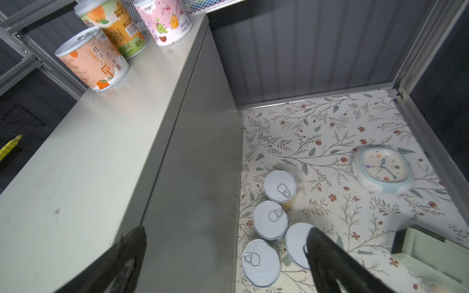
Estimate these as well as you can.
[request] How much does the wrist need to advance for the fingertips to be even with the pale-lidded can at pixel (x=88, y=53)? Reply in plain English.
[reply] Approx. 209 millimetres.
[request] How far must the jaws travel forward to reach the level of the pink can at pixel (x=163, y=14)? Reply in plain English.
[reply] Still 257 millimetres.
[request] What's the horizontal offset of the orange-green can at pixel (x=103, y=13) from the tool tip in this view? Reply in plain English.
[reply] Close to 194 millimetres to the left.
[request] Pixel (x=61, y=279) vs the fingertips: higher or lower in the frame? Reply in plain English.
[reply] Pixel (x=61, y=279) is lower in the frame.
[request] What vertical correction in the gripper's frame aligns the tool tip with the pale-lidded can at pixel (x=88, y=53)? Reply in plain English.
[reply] The up/down move of the end effector in its own frame that lines it up with the pale-lidded can at pixel (x=88, y=53) is 89 millimetres up.
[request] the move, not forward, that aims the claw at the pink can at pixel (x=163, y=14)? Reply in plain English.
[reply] Just 94 millimetres to the left and 140 millimetres up.
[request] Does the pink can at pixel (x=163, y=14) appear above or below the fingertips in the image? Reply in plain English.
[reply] The pink can at pixel (x=163, y=14) appears above the fingertips in the image.
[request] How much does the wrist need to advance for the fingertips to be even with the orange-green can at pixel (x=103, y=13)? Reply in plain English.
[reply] 266 millimetres forward.
